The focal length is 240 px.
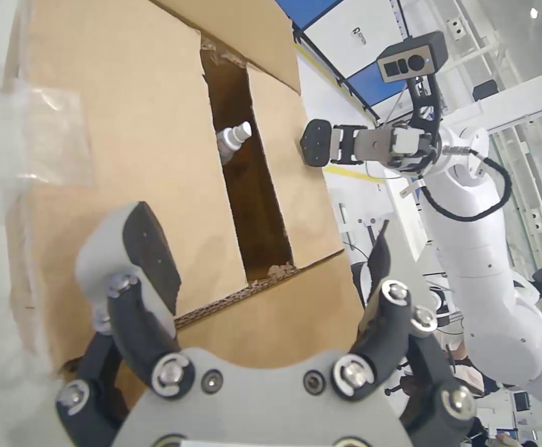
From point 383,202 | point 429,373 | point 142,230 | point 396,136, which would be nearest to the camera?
point 429,373

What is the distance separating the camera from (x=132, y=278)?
0.079 metres

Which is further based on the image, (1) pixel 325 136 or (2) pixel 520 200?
(2) pixel 520 200

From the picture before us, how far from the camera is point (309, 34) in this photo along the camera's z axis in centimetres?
281.1

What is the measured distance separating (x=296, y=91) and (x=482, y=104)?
20.503 ft

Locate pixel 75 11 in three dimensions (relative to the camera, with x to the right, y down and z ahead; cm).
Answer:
(-11.2, -12.1, 11.9)

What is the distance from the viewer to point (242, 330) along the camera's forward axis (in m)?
0.170

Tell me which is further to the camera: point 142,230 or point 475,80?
point 475,80

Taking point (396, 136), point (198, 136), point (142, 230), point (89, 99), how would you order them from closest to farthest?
1. point (142, 230)
2. point (89, 99)
3. point (198, 136)
4. point (396, 136)

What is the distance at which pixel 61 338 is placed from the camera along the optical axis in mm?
94

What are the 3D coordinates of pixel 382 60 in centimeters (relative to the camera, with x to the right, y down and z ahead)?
(13.1, -19.1, 27.0)

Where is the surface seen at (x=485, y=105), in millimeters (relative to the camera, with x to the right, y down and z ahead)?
(4194, -2303, 4465)

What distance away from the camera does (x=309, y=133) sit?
295mm

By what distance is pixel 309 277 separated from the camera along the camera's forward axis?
258mm

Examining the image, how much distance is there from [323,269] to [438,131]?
0.225 meters

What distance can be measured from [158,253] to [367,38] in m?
4.042

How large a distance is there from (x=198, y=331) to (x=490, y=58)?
7.002m

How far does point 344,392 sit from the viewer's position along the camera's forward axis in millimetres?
58

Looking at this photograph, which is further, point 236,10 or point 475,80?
point 475,80

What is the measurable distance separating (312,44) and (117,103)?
12.123 feet

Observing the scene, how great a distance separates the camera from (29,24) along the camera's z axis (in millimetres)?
101

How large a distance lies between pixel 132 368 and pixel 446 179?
15.43 inches

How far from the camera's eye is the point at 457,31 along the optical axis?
14.277 feet
